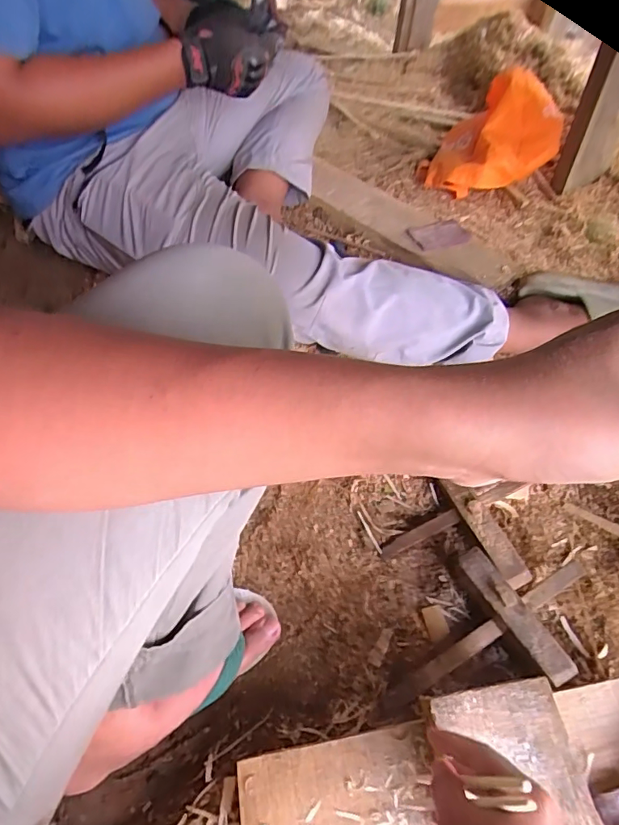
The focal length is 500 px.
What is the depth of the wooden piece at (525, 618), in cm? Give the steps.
Endpoints: (461, 554), (569, 680)
True span ≈ 17.3 cm
Apparent span = √((569 − 461)² + (680 − 554)²) = 166 px
Depth = focal length × true span ÷ apparent span = 500 × 17.3 ÷ 166 = 52.1 cm
